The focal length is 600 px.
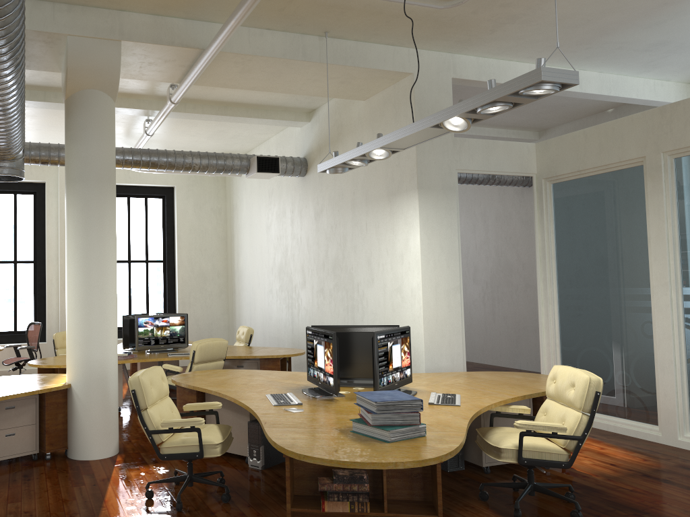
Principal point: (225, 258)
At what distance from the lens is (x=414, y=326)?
22.9ft

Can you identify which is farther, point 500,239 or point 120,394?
point 500,239

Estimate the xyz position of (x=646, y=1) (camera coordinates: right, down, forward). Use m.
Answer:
(4.19, -2.57, 5.95)

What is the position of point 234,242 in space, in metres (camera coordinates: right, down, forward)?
(0.19, -0.36, 13.01)

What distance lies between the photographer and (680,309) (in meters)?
5.93

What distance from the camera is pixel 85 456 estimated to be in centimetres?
588

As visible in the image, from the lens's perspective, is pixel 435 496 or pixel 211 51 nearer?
pixel 435 496

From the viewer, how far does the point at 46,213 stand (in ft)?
40.2

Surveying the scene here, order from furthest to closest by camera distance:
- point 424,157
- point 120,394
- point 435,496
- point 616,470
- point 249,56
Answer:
point 120,394, point 424,157, point 249,56, point 616,470, point 435,496

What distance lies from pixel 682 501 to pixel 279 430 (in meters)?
3.21

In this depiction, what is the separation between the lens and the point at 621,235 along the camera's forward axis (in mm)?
6529

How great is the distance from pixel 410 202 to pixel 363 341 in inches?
91.2

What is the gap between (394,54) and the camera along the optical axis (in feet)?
22.7

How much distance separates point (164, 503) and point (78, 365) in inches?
72.4

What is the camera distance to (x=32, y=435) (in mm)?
5886

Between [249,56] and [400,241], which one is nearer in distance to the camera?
[249,56]

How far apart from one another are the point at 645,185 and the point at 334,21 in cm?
366

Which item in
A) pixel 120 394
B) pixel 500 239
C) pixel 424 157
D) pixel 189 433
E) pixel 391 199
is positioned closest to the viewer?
pixel 189 433

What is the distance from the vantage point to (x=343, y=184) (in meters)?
8.55

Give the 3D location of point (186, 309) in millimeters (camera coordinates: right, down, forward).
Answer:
(-861, 1114, 13088)

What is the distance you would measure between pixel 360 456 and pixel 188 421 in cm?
160

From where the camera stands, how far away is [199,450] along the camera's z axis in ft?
14.7

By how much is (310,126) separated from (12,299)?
12422mm
